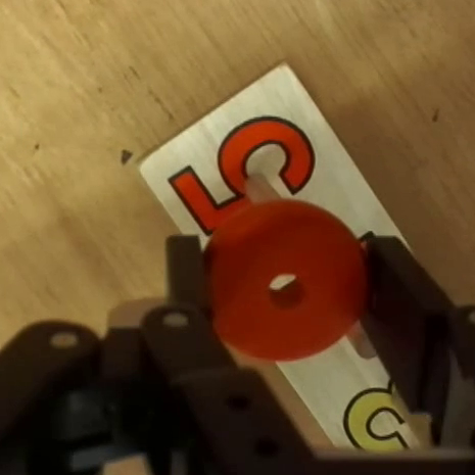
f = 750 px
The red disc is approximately 3.7 cm in width.
